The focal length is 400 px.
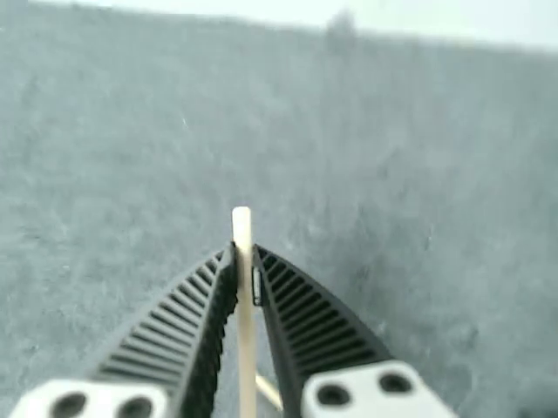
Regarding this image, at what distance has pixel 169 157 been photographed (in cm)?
32.4

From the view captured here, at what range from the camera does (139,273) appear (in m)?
0.278

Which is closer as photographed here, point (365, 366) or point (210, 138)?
point (365, 366)

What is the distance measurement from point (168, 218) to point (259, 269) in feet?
0.647

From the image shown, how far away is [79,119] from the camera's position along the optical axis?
0.332 meters

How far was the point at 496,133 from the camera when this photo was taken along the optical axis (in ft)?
1.134

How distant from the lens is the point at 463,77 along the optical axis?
1.226 ft

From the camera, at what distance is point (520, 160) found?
0.335 m

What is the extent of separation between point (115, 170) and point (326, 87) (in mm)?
197

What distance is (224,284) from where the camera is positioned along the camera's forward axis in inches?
4.44

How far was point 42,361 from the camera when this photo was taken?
0.249 meters

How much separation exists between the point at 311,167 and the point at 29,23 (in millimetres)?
298

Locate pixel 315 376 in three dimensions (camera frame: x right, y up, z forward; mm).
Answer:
(9, -35, 80)

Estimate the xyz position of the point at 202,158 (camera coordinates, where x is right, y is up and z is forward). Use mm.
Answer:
(-56, 38, 326)

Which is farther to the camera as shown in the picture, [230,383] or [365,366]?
[230,383]

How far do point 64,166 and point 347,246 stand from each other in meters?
0.226

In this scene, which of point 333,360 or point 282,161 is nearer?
point 333,360

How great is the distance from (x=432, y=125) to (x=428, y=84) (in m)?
0.048

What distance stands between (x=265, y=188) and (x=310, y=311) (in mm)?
223

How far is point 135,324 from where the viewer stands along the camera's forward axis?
9.1 centimetres

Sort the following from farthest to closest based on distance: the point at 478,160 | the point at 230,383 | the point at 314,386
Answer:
1. the point at 478,160
2. the point at 230,383
3. the point at 314,386

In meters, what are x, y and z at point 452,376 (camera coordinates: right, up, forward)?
(0.118, -0.112, 0.258)

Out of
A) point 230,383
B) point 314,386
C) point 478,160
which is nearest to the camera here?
point 314,386
